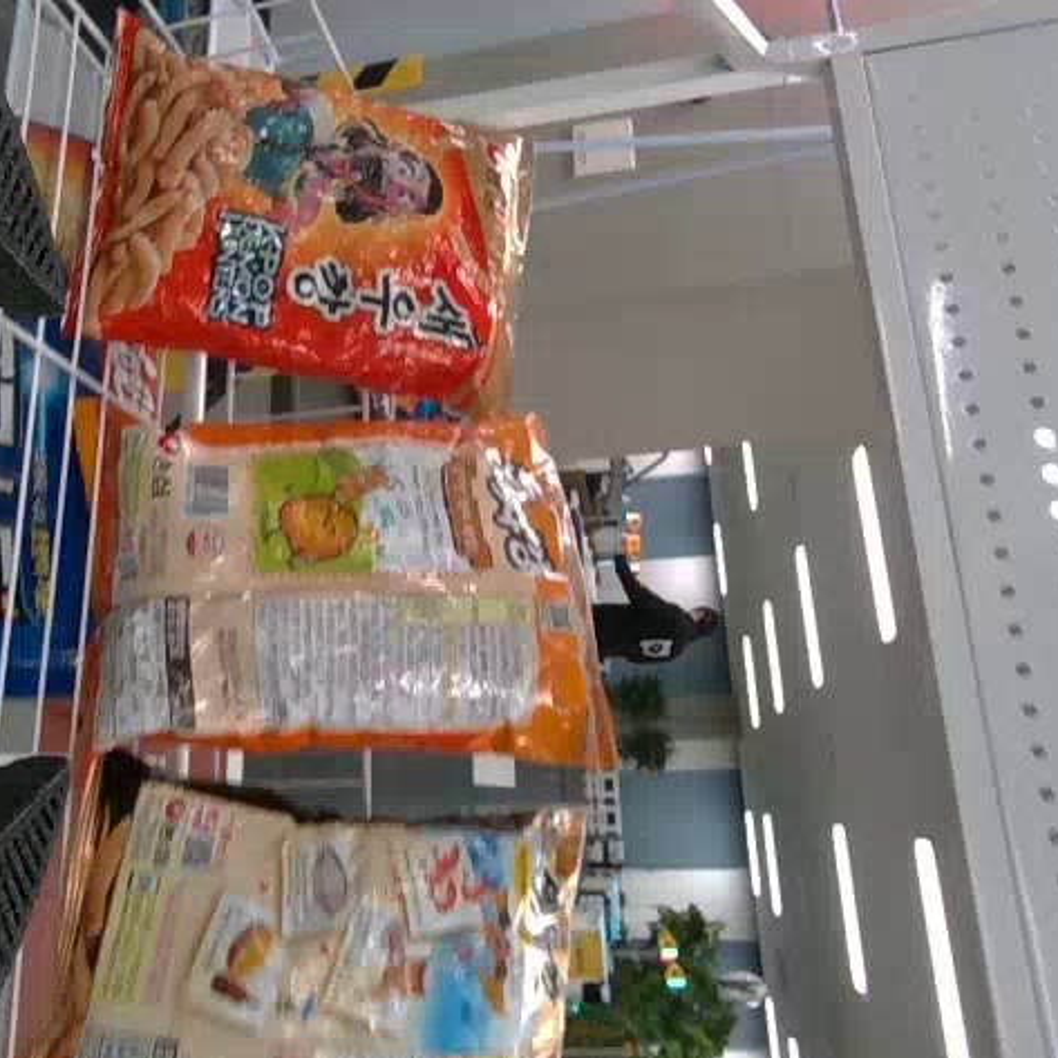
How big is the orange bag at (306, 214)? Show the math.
Physical size ≈ 20.2 cm
Endpoints: (106, 174), (520, 258)
Size in the image = sqrt((520 - 106)^2 + (258 - 174)^2) = 422 px
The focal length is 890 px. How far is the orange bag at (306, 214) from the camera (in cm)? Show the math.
Distance = focal length * physical size / size in the image = 890 * 20.2 / 422 = 42.6 cm
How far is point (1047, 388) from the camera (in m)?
0.37
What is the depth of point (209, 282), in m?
0.39
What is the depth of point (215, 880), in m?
0.33
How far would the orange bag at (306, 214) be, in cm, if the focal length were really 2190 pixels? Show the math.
Distance = focal length * physical size / size in the image = 2190 * 20.2 / 422 = 104.8 cm
